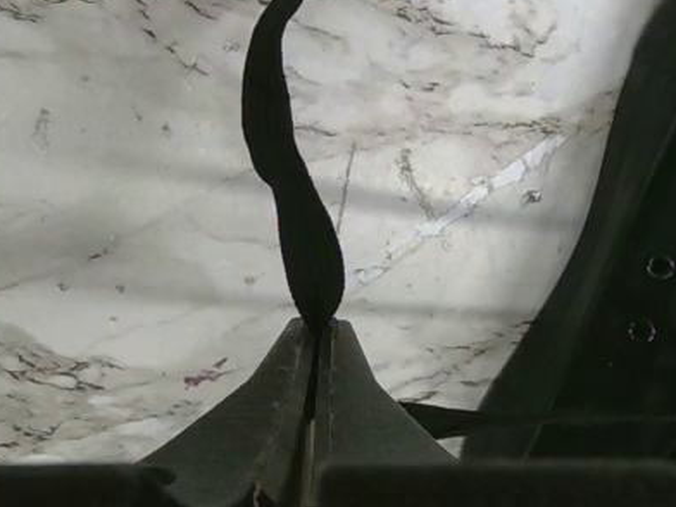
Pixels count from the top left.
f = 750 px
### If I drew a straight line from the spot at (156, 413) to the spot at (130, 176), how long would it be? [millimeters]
76

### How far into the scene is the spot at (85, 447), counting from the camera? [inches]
8.8

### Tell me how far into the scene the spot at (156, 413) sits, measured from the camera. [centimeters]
22.7

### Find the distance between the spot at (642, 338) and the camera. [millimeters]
225

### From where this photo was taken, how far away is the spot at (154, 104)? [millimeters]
188

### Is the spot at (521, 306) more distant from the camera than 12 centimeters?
Yes

